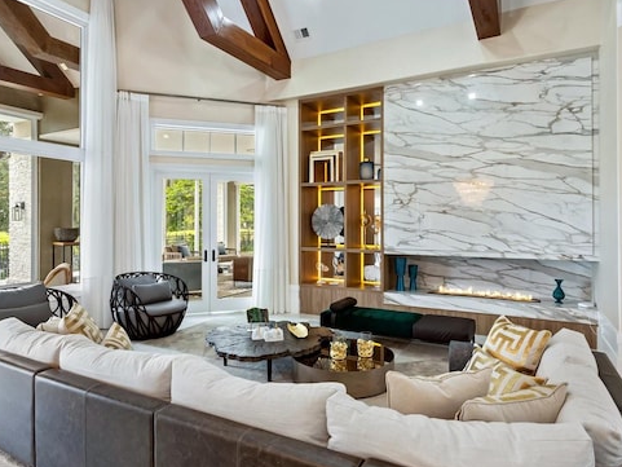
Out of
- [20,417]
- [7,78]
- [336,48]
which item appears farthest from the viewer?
[336,48]

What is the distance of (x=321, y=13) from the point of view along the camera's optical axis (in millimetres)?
5684

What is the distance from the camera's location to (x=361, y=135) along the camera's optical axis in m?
6.54

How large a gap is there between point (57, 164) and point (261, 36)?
3221 millimetres

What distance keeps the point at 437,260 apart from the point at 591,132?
239 centimetres

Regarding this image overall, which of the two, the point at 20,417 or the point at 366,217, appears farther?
the point at 366,217

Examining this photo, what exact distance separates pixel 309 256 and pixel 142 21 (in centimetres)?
413

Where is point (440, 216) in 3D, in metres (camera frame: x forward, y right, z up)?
(5.48, 1.66, 0.22)

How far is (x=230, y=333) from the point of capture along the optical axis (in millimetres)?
3956

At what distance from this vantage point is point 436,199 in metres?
5.50

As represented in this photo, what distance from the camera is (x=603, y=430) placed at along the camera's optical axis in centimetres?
126

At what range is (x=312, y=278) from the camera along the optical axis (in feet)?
22.2

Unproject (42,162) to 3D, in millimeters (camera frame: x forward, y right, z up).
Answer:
(5296, -3288, 876)

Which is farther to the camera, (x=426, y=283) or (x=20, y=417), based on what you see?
(x=426, y=283)

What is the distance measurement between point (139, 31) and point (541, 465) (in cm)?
657

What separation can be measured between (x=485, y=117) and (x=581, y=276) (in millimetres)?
2265

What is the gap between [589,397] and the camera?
1491 mm

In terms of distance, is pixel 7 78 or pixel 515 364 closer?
pixel 515 364

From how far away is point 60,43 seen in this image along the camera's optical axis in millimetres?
5353

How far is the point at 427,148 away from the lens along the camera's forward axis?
18.1 feet

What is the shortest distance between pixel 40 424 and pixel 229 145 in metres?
5.00

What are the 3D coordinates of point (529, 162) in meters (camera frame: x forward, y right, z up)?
(4.98, 2.56, 0.84)

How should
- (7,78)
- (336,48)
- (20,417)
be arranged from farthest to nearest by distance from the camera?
1. (336,48)
2. (7,78)
3. (20,417)
